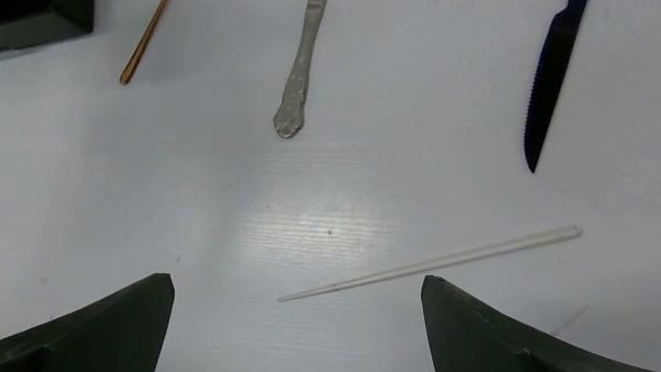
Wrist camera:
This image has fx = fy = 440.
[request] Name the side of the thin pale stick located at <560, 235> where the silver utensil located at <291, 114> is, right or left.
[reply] Left
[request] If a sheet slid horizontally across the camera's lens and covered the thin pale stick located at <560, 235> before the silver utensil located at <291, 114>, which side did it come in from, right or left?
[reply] Right
